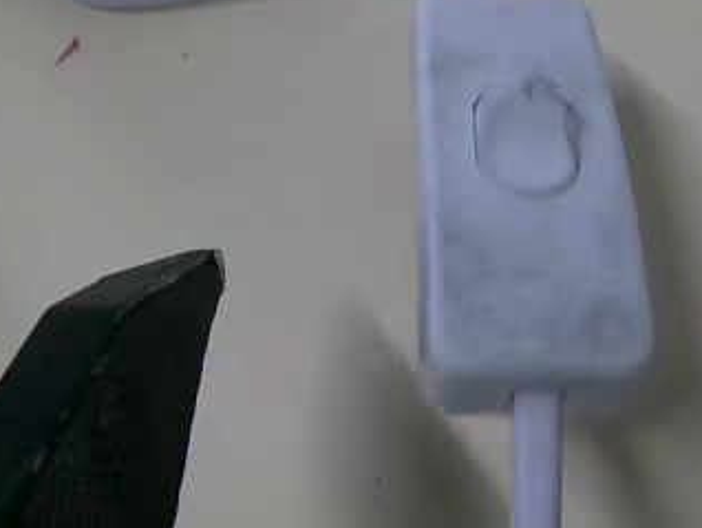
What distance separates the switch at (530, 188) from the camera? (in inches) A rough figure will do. 4 in.
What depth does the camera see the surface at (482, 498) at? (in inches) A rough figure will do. 5 in.
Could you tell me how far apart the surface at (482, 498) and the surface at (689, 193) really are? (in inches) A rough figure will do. 2 in.
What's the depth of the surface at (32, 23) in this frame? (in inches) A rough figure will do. 8 in.
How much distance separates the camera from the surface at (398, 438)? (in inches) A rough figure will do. 5 in.
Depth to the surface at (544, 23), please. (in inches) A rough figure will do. 5 in.
